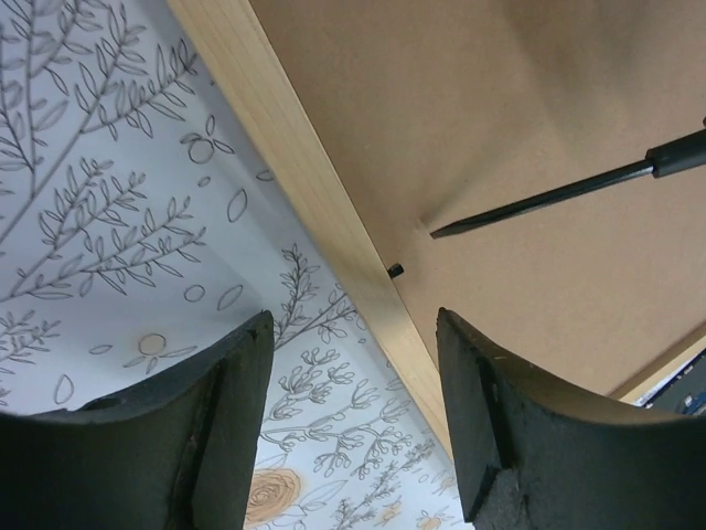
The distance separating the surface at (378,435) and the surface at (282,370) is roughly 73mm.
The surface at (186,124) and the surface at (597,112) are 144mm apart.
Going straight from the surface at (670,462) to the surface at (450,306) covers 133mm.
Looking through the camera, the surface at (450,306) is about 177mm away.
Comparing how far the surface at (670,462) and the surface at (282,370) are from the camera, the farther is the surface at (282,370).
The surface at (337,218) is at a depth of 130mm.
Along the camera's viewing axis, the surface at (186,124) is 113mm out.
The photo places the surface at (597,112) at a depth of 160mm.
